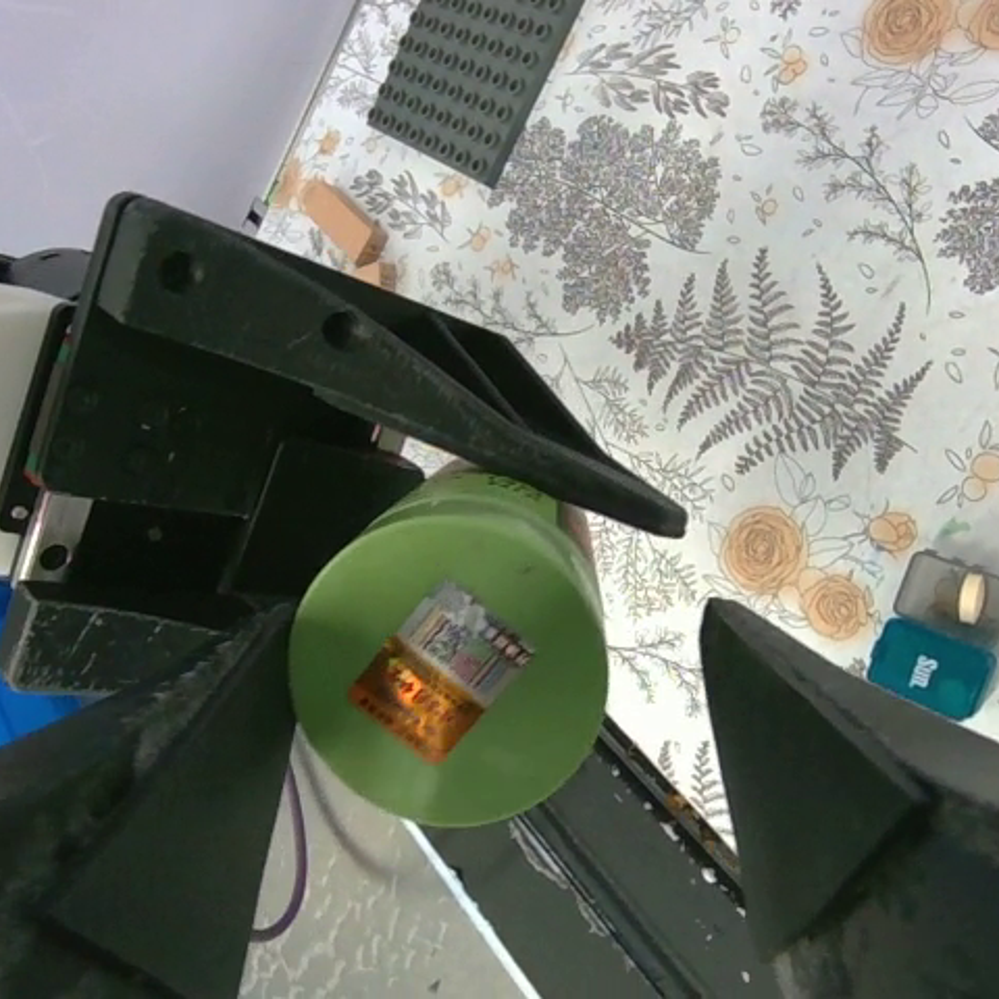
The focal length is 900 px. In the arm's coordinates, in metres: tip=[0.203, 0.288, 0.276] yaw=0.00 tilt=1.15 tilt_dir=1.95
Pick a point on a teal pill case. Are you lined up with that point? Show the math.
Teal pill case: pixel (964, 623)
Spot straight below the gripper: (501, 620)
Offset right in the picture ≈ 0.014 m
Offset up in the picture ≈ 0.001 m
Picture right, in the arm's axes = (cos(yaw), sin(yaw)) = (cos(0.00), sin(0.00)) = (1.000, 0.000)
Picture up, in the arm's axes = (-sin(yaw), cos(yaw)) = (0.000, 1.000)
Move = offset right × picture right + offset up × picture up = 0.014 × (1.000, 0.000) + 0.001 × (0.000, 1.000) = (0.014, 0.001) m
New position = tip + move = (0.203, 0.288) + (0.014, 0.001) = (0.217, 0.289) m
Length of the move = √(0.014² + 0.001²) = 0.014 m
Lined up (within 0.02 m)? 0.014 < 0.02, so yes
